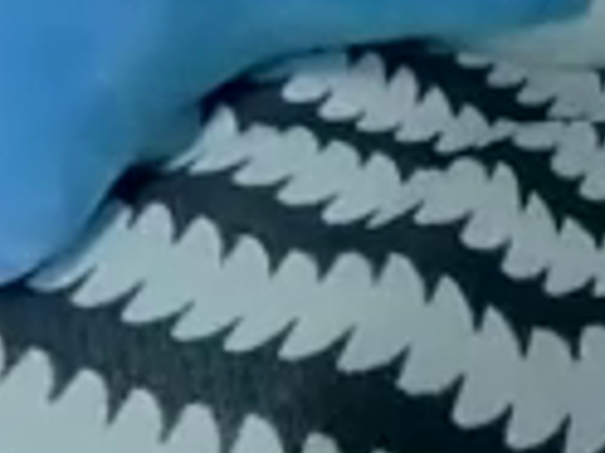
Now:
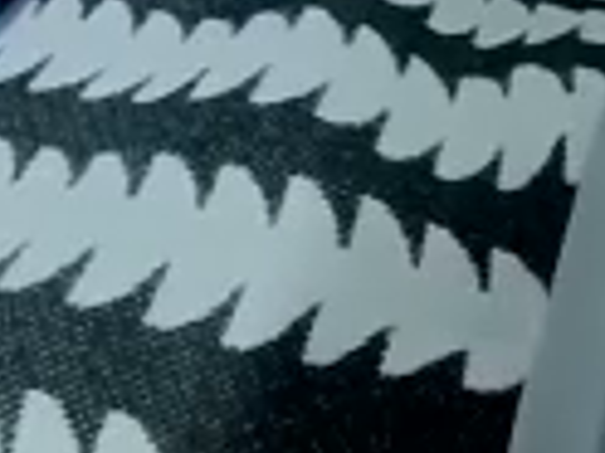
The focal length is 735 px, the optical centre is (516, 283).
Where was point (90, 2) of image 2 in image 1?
[181, 221]
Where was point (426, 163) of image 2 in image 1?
[497, 430]
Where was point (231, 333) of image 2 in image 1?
out of view
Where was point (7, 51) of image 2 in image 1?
[100, 269]
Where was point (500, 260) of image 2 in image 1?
out of view
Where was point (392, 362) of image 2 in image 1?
out of view
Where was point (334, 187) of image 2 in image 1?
out of view
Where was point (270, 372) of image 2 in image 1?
out of view
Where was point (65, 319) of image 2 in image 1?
out of view
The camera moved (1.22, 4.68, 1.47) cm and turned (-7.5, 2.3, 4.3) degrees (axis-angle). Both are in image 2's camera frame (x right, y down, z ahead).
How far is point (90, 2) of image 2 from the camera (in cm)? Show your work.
Same point in image 1: (181, 221)
Lens distortion: too large to triangulate
Depth by eye ≈ 20.1 cm
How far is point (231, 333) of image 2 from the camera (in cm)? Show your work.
Same point in image 1: out of view, so can't triangulate
Depth by eye ≈ 14.6 cm
